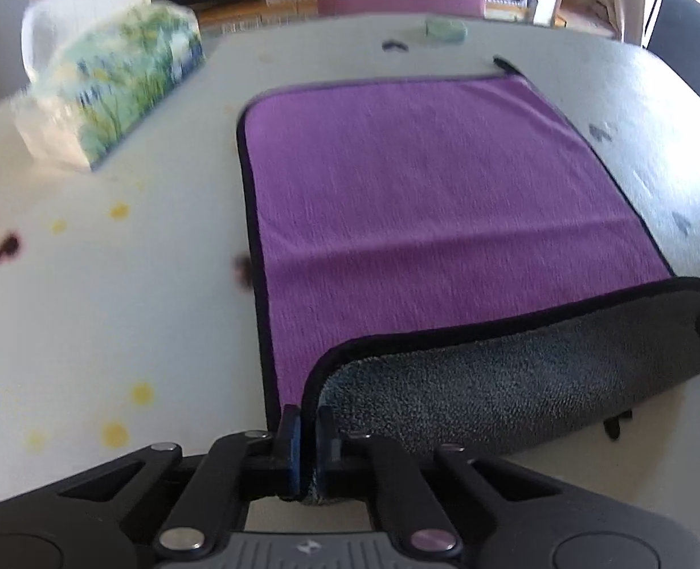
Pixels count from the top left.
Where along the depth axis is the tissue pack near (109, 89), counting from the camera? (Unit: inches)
10.4 inches
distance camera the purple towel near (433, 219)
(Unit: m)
0.265 meters
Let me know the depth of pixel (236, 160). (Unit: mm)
293 millimeters
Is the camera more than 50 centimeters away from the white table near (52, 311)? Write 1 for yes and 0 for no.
0
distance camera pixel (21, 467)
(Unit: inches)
6.5 inches
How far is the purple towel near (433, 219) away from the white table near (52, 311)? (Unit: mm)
250 millimeters
